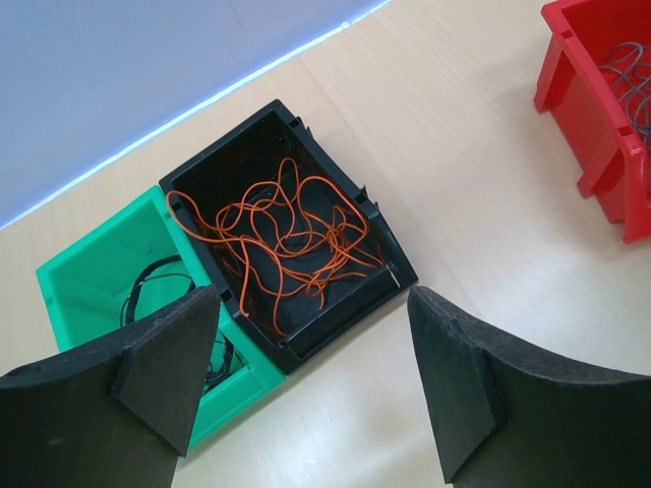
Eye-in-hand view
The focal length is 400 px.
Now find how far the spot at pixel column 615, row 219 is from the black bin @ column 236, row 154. ~29.5 cm.
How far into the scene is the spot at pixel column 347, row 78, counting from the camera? ~41.5 cm.
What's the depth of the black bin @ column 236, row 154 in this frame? ~33.1 cm.
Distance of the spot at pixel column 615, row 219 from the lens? ~28.6 cm.
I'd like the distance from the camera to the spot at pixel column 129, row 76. ~39.5 cm.
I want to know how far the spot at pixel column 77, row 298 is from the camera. ~32.2 cm.
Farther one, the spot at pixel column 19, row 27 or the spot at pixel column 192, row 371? The spot at pixel column 19, row 27.
